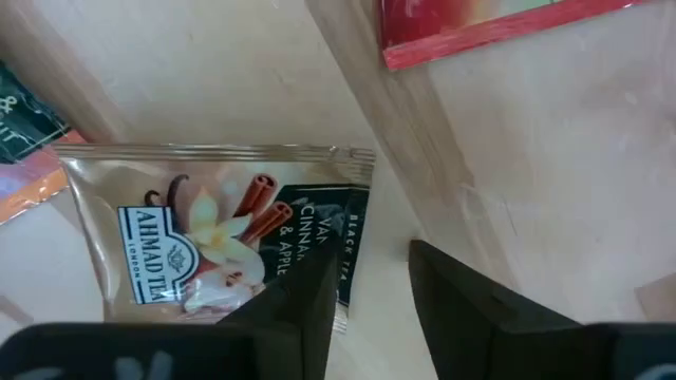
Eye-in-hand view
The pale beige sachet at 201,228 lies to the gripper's left.
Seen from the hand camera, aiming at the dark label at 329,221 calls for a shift up.
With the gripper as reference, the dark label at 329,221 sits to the left.
